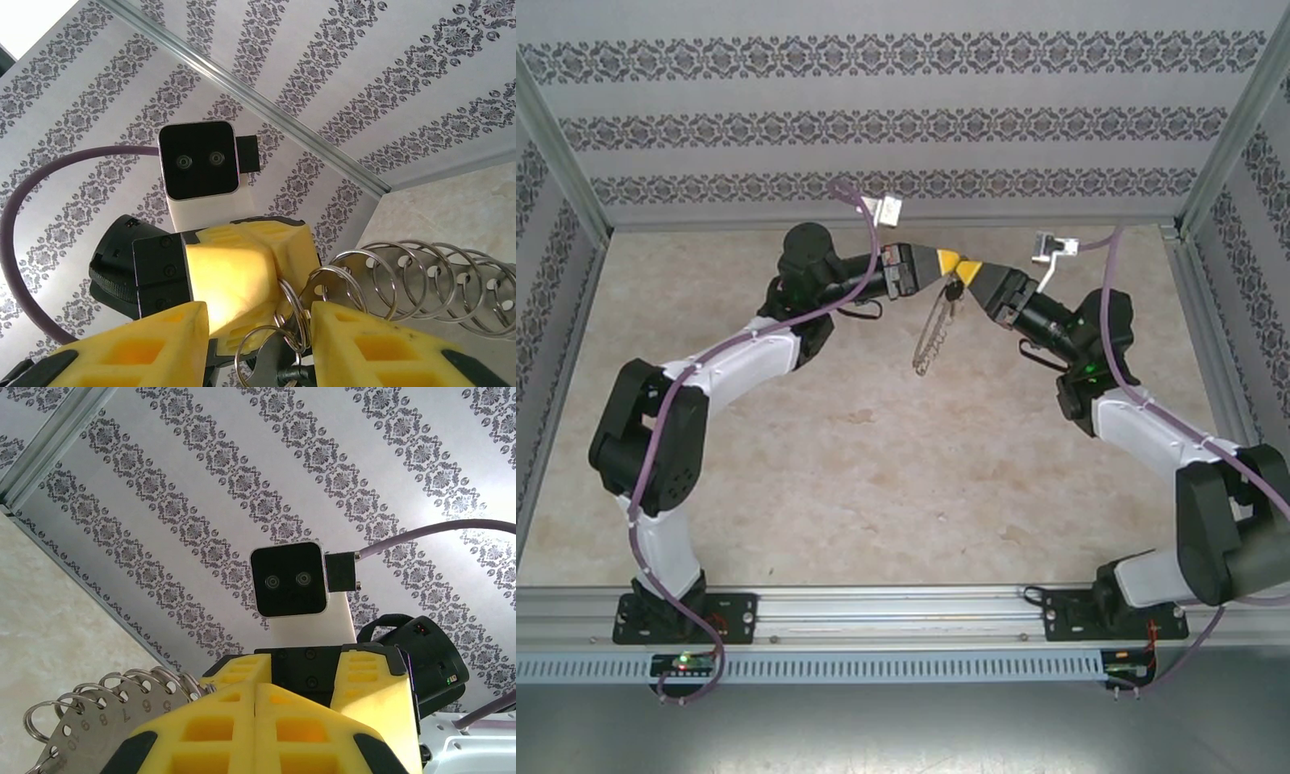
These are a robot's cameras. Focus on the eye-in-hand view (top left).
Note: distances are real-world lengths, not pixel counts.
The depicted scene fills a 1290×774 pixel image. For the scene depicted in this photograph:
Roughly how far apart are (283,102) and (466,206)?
47.2cm

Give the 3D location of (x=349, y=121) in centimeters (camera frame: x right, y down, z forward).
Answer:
(20.8, -17.2, 72.1)

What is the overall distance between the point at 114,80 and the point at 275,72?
1.333 ft

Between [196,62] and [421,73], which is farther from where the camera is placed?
[196,62]

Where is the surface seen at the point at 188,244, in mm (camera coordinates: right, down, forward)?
(-26, 18, 121)

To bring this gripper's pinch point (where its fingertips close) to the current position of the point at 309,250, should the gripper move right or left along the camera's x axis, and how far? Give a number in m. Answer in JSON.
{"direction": "right", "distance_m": 0.019}

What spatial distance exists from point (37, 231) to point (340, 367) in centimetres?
82.5

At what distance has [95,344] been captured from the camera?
0.219 ft

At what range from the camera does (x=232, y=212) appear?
0.619 feet

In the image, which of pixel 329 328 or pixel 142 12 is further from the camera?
pixel 142 12

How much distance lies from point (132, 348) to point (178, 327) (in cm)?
1.1

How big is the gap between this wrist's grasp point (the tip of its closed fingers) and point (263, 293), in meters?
0.007

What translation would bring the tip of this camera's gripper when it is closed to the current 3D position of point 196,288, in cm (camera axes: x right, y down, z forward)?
(-2.2, -0.3, 1.7)

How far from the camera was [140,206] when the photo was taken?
763 millimetres

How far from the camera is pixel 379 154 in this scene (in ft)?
2.52

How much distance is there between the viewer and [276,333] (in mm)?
109

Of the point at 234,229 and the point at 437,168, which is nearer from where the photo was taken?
the point at 234,229

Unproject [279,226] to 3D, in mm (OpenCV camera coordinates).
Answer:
(9, 13, 135)

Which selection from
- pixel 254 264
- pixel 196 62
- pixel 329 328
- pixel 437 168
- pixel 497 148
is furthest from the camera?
pixel 196 62

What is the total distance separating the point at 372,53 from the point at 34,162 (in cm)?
75.1

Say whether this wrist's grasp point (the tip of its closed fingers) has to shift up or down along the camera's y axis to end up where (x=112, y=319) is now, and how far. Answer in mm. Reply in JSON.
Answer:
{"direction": "down", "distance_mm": 243}

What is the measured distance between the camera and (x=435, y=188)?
0.64 meters

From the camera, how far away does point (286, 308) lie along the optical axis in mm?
102

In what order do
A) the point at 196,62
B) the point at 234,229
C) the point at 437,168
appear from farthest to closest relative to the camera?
the point at 196,62 > the point at 437,168 > the point at 234,229

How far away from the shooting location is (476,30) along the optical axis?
40.5cm

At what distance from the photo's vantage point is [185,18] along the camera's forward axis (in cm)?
72.6

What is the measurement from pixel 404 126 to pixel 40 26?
1.53m
